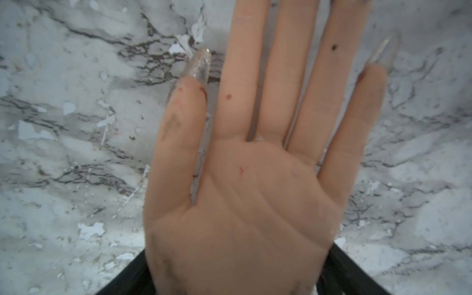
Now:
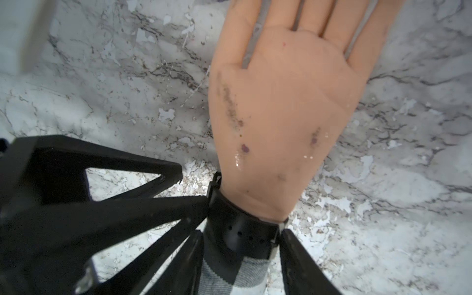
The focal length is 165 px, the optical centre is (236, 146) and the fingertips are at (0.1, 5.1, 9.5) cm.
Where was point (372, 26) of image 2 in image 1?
[345, 142]
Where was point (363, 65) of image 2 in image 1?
[341, 190]
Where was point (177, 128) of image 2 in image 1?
[111, 245]
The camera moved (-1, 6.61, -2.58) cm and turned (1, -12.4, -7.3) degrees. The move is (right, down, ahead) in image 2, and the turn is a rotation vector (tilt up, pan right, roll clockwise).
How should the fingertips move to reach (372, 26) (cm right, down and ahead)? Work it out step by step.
Same point in image 1: (345, 142)
Lens distortion: small
Without the rotation = (345, 142) rotated by (-1, 12.4, 7.3) degrees = (405, 164)
Shift in y = 164 - 26 = 138 px
Pixels from centre = 164 - 146 = 18 px
Depth = (focal length × move down - pixels from centre × move ahead) / shift = (165 × 6.61 - 18 × (-2.58)) / 138 = (1090.65 - (-46.44)) / 138 = 1137.09 / 138 = 8.2 cm
Right of the camera ≈ 6.8 cm
Down from the camera ≈ -5.6 cm
Offset = (right, down, depth) - fingertips = (6.8, -5.6, 8.2) - (0.1, 5.1, 9.5) = (6.7, -10.7, -1.3) cm
Would the fingertips close on that exact spot? no
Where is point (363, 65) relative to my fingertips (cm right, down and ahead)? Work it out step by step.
Same point in image 1: (341, 190)
Lens distortion: small
Without the rotation = (341, 190) rotated by (-1, 12.4, 7.3) degrees = (392, 220)
Shift in y = 220 - 65 = 155 px
Pixels from centre = 220 - 146 = 74 px
Depth = (focal length × move down - pixels from centre × move ahead) / shift = (165 × 6.61 - 74 × (-2.58)) / 155 = (1090.65 - (-190.92)) / 155 = 1281.57 / 155 = 8.3 cm
Right of the camera ≈ 6.3 cm
Down from the camera ≈ -3.8 cm
Offset = (right, down, depth) - fingertips = (6.3, -3.8, 8.3) - (0.1, 5.1, 9.5) = (6.2, -8.9, -1.2) cm
Would the fingertips close on that exact spot? no
